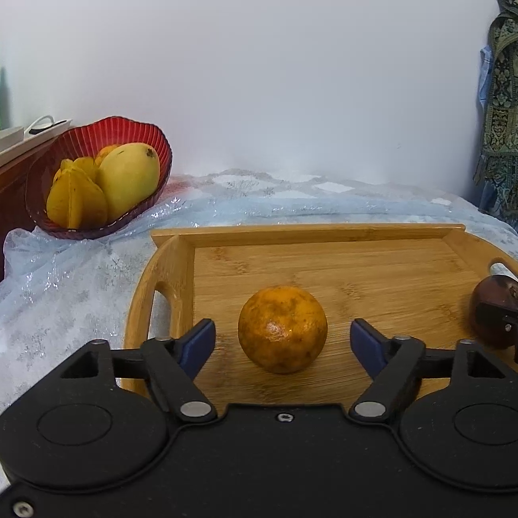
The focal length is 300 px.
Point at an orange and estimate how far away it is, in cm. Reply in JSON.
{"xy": [282, 326], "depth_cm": 15.4}
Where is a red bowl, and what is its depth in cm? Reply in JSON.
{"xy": [83, 141], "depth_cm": 36.0}
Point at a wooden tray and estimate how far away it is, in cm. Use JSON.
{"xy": [409, 279], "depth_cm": 26.8}
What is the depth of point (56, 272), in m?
0.233
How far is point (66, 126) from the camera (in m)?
0.414
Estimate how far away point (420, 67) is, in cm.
49.8
